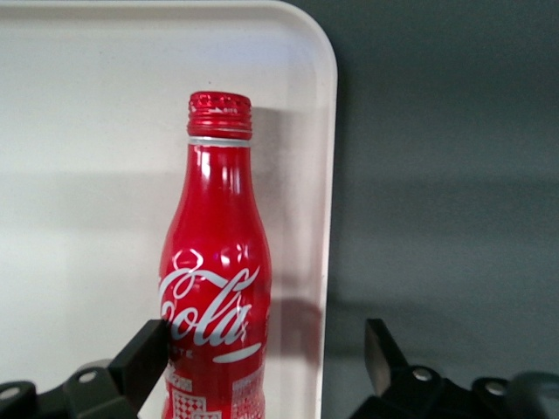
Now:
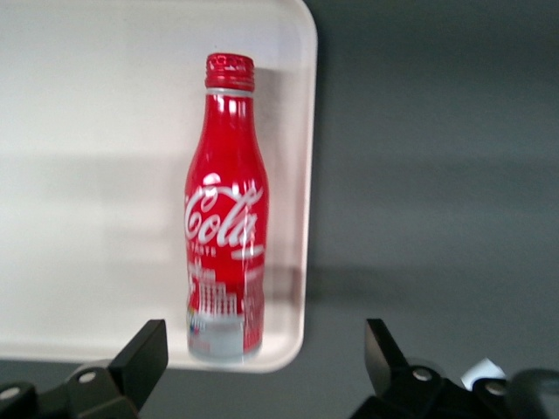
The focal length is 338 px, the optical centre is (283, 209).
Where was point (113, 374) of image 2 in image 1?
on the gripper
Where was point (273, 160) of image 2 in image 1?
[281, 221]
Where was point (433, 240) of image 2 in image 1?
[490, 325]
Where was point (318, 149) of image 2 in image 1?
[338, 208]
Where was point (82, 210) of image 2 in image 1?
[45, 280]
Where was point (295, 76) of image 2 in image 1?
[309, 117]
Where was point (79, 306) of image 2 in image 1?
hidden
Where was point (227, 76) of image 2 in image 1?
[215, 121]
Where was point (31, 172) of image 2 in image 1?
out of view
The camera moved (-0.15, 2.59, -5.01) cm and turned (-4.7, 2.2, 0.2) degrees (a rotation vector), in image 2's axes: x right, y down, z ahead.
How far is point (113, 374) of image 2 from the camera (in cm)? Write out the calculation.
In image 1: it moves with the camera, so can't triangulate
Depth ≈ 10.6 cm
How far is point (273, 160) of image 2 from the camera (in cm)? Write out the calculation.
In image 1: (281, 221)
Lens distortion: small
Without the rotation = (281, 221) rotated by (4.7, -2.2, -0.2) degrees = (268, 193)
Parallax in y = 193 - 160 = 33 px
Pixels from centre = 193 - 209 = -16 px
Depth = (focal length * move down - pixels from centre * move ahead) / parallax = (338 * 2.59 - (-16) * (-5.01)) / 33 = (875.42 - 80.16) / 33 = 795.26 / 33 = 24.1 cm
